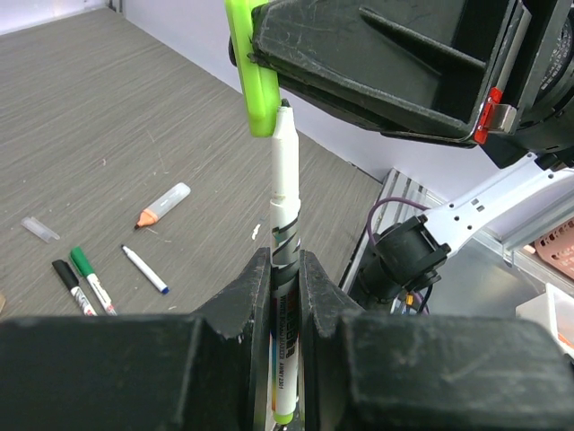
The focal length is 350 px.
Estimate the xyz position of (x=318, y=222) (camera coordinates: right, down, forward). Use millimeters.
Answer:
(54, 9, 604)

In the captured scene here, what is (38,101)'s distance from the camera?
0.539 m

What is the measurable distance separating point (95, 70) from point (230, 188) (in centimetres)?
33.4

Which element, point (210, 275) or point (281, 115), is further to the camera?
point (210, 275)

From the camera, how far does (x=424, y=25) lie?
11.8cm

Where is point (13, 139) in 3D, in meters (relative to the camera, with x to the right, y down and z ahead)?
(-0.383, -0.108, 0.487)

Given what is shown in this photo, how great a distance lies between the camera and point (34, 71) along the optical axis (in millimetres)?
574

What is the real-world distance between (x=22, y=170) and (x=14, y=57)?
0.816ft

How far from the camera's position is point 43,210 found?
44.4 cm

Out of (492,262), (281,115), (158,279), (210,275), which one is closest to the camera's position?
(281,115)

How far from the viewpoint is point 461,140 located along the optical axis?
0.130m

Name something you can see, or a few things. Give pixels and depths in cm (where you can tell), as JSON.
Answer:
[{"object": "white pen", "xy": [284, 192], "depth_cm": 10.9}, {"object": "clear cap", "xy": [39, 227]}]

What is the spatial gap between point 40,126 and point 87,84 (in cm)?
12.6

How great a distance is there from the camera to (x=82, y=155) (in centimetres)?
51.2

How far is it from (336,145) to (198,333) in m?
0.778

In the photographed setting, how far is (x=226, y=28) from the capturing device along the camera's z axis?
0.718 meters

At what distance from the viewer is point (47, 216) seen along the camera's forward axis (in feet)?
1.447

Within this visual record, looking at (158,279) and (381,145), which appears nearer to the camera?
(158,279)
